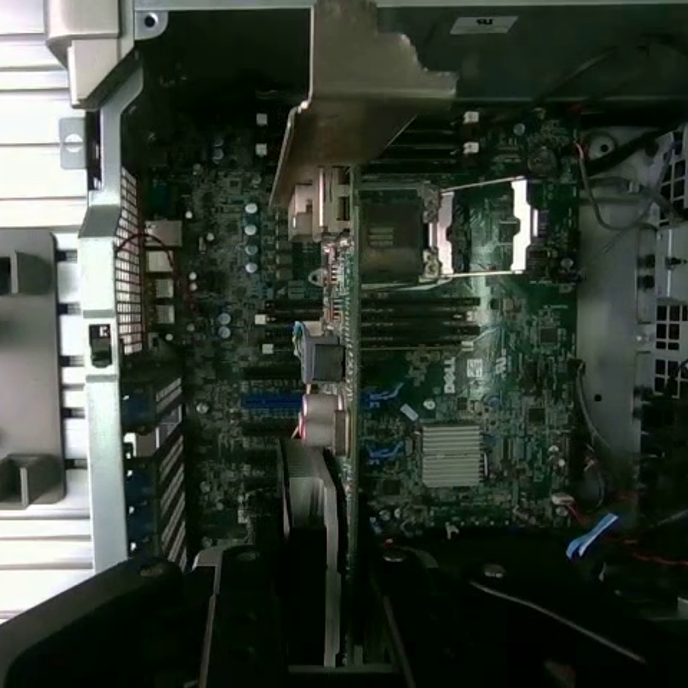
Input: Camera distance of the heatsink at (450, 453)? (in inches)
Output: 16.1 inches.
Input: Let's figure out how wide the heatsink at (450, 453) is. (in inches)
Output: Maybe 1.7 inches.
